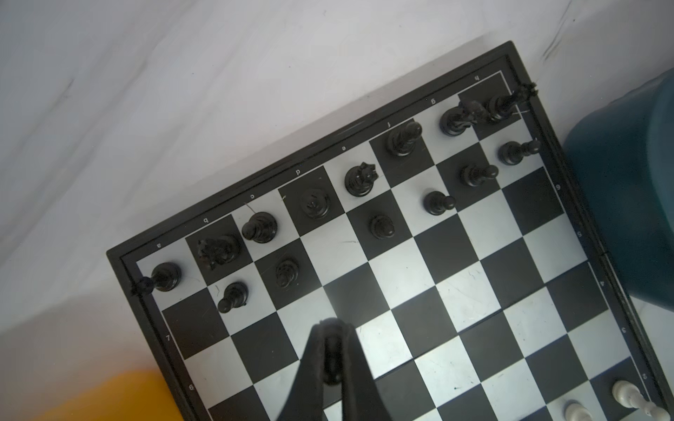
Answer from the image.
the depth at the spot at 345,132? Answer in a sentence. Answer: The z-distance from the camera to the spot at 345,132 is 165 millimeters.
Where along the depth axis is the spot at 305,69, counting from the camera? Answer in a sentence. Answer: In this image, the depth of the spot at 305,69 is roughly 187 millimeters.
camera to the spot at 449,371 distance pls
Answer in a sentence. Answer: The estimated depth of the spot at 449,371 from the camera is 167 millimeters.
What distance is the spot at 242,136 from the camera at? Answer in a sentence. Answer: Looking through the camera, the spot at 242,136 is about 185 millimeters away.
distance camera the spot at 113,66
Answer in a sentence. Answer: By my estimate, the spot at 113,66 is 184 millimeters from the camera.
